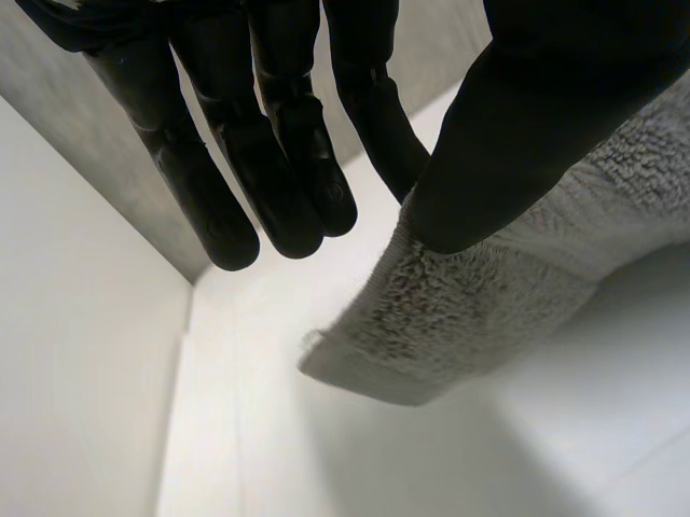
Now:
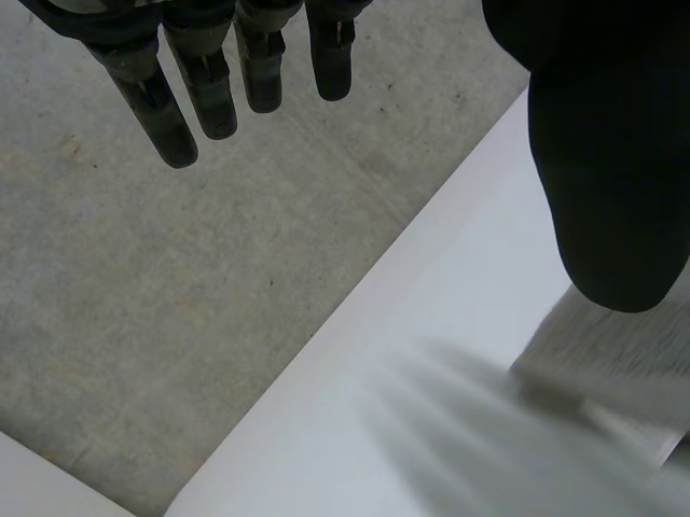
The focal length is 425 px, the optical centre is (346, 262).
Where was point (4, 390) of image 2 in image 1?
[68, 121]
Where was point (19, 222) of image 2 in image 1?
out of view
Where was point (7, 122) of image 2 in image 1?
out of view
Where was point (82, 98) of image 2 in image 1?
out of view
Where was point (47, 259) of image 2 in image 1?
out of view
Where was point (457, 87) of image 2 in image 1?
out of view
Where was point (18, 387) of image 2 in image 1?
[81, 121]
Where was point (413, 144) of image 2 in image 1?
out of view
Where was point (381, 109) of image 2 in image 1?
out of view
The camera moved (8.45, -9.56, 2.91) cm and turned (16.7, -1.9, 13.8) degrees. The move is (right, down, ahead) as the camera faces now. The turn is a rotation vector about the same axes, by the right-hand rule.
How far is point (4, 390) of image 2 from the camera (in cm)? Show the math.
Match in image 1: (68, 121)
Lens distortion: small
Corrected for the turn = (68, 121) rotated by (-16.7, 1.9, -13.8) degrees = (86, 314)
Parallax in x = 86 − 4 = 82 px
Pixels from centre = 86 − 346 = -260 px
Depth = (focal length × move right − pixels from centre × move ahead) ÷ parallax = (425 × 8.45 − (-260) × 2.91) ÷ 82 = (3591.25 − (-756.6)) ÷ 82 = 4347.85 ÷ 82 = 53.0 cm
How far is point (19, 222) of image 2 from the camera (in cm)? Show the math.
Match in image 1: out of view, so can't triangulate
Depth ≈ 52.5 cm
